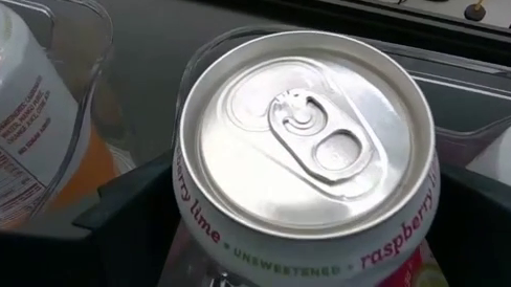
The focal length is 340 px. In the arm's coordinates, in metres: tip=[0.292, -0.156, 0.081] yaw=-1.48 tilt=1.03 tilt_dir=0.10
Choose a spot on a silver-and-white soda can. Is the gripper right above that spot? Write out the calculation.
Silver-and-white soda can: at (307, 185)
Spot straight below the gripper: (298, 159)
Offset right in the picture ~ -0.002 m
Offset up in the picture ~ -0.024 m
Picture right, in the arm's axes = (cos(yaw), sin(yaw)) = (cos(-1.48), sin(-1.48)) = (0.091, -0.996)
Picture up, in the arm's axes = (-sin(yaw), cos(yaw)) = (0.996, 0.091)
Move = offset right * picture right + offset up * picture up = -0.002 * (0.091, -0.996) + (-0.024) * (0.996, 0.091) = (-0.024, 0.000) m
New position = tip + move = (0.292, -0.156) + (-0.024, 0.000) = (0.268, -0.156) m
Length of the move = sqrt((-0.024)**2 + 0.000**2) = 0.024 m
Lined up (within 0.02 m)? 0.024 >= 0.02, so no
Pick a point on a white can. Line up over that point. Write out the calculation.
White can: at (2, 102)
Spot straight below the gripper: (298, 159)
Offset right in the picture ~ -0.088 m
Offset up in the picture ~ 0.008 m
Picture right, in the arm's axes = (cos(yaw), sin(yaw)) = (cos(-1.48), sin(-1.48)) = (0.091, -0.996)
Picture up, in the arm's axes = (-sin(yaw), cos(yaw)) = (0.996, 0.091)
Move = offset right * picture right + offset up * picture up = -0.088 * (0.091, -0.996) + 0.008 * (0.996, 0.091) = (0.000, 0.088) m
New position = tip + move = (0.292, -0.156) + (0.000, 0.088) = (0.292, -0.068) m
Length of the move = sqrt(0.000**2 + 0.088**2) = 0.088 m
Lined up to begin with (within 0.02 m)? 0.088 >= 0.02, so no
